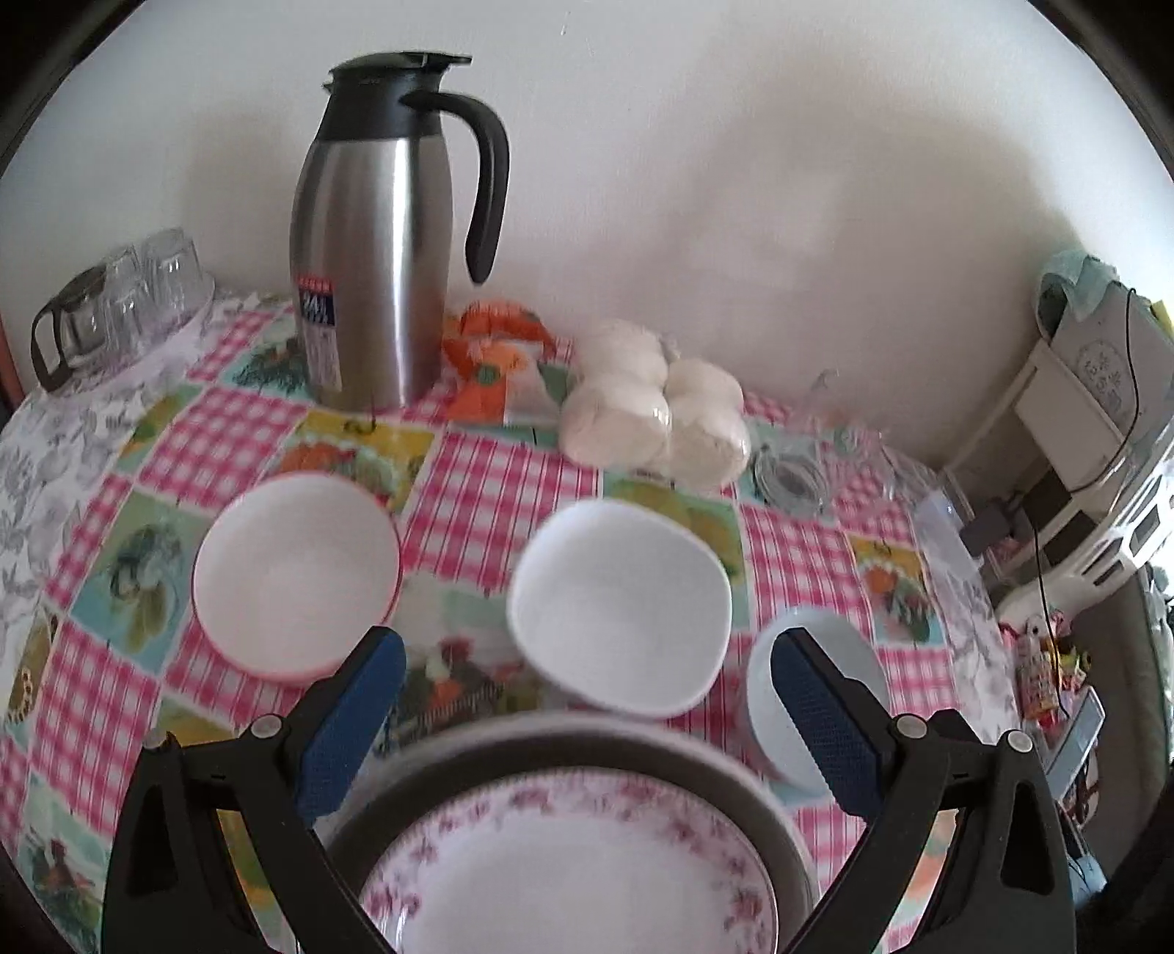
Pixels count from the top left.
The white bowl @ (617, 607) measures 11.1 cm across.
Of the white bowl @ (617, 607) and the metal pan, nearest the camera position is the metal pan.
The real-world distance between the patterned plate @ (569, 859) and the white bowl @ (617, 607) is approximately 15.5 cm.
